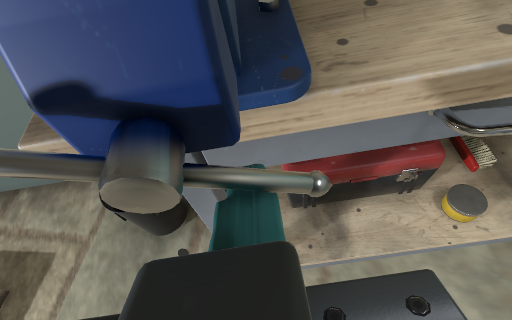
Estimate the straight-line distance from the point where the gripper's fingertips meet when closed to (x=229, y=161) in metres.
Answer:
0.181

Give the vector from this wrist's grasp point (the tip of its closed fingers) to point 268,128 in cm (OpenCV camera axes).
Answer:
(1.2, -3.8, 5.3)

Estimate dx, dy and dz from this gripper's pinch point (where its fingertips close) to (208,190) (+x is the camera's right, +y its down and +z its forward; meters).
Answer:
(-0.063, 0.027, 0.232)

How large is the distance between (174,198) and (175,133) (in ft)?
0.086

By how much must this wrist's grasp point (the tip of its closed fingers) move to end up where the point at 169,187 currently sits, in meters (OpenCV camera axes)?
(-0.028, -0.005, -0.056)

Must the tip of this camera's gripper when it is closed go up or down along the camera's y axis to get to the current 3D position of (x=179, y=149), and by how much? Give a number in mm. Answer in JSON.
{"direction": "up", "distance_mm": 19}

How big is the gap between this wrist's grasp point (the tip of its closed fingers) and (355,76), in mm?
106

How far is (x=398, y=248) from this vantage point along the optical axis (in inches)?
29.26

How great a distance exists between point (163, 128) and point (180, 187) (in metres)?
0.024

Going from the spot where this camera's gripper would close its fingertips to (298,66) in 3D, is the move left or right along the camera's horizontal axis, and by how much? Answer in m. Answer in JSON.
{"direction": "right", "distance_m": 0.030}

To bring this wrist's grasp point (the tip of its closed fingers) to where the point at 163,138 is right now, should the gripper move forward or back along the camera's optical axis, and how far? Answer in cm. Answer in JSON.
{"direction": "back", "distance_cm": 5.0}

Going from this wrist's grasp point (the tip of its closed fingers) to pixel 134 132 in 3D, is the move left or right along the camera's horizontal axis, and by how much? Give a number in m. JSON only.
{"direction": "left", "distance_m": 0.042}

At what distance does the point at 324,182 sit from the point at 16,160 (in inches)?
4.61

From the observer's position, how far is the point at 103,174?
0.326 feet

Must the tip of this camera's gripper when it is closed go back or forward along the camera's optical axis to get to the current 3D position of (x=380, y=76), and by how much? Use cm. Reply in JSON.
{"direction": "forward", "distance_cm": 3.2}

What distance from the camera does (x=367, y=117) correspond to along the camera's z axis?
21.1 cm

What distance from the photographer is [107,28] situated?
3.70 inches

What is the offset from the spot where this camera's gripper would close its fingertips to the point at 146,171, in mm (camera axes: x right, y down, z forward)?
(-35, -11, -61)

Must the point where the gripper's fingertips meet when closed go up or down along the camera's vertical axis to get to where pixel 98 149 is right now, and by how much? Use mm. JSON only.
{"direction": "up", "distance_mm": 19}

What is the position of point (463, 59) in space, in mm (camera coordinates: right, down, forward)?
(137, -66, 187)
